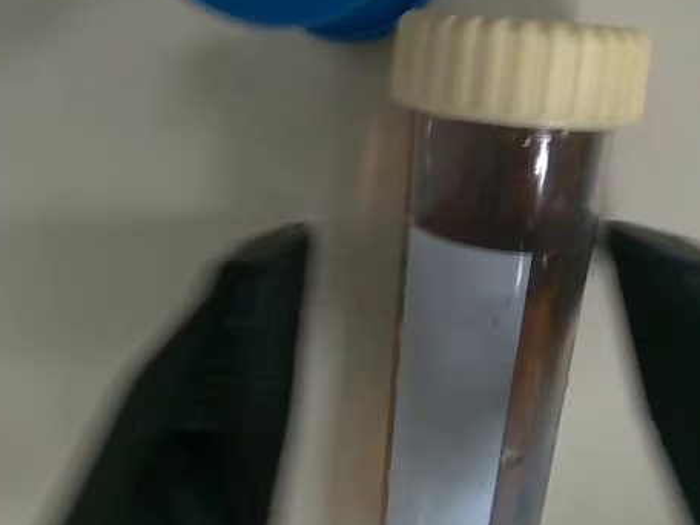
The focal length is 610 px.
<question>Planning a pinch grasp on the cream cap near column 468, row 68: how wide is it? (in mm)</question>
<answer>13mm</answer>
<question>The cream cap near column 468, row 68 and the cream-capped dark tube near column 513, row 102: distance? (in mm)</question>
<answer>7mm</answer>
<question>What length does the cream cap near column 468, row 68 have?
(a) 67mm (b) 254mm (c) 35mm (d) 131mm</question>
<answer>(c)</answer>
